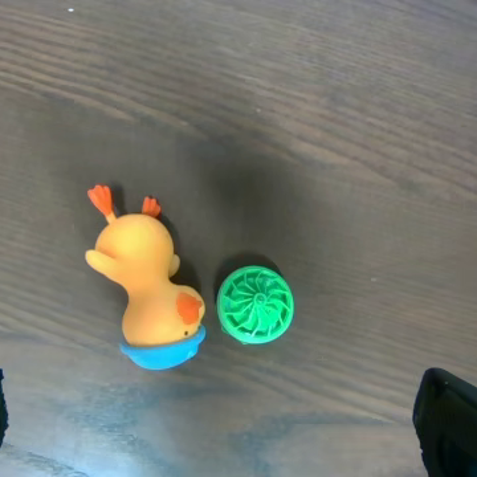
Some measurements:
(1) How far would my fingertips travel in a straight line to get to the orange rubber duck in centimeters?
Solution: 18.0
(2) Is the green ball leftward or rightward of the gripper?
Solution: right
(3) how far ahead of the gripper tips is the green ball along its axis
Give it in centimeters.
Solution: 16.4
